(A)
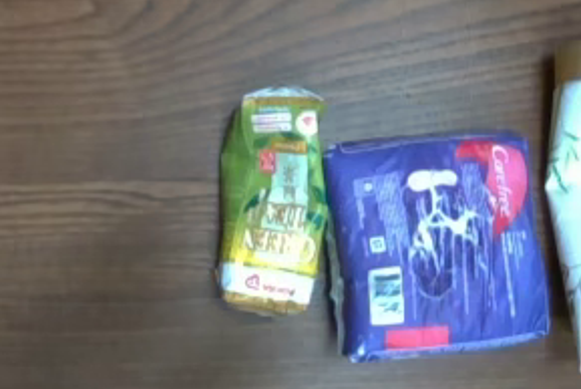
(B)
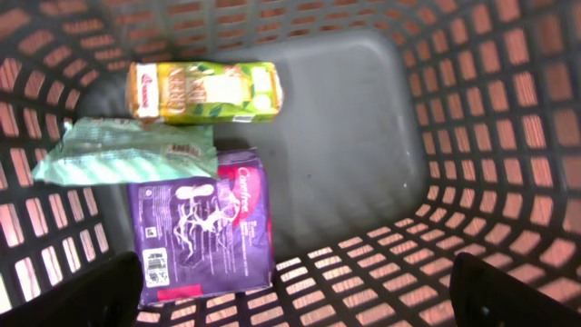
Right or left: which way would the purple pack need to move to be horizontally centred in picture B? right
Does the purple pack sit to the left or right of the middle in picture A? right
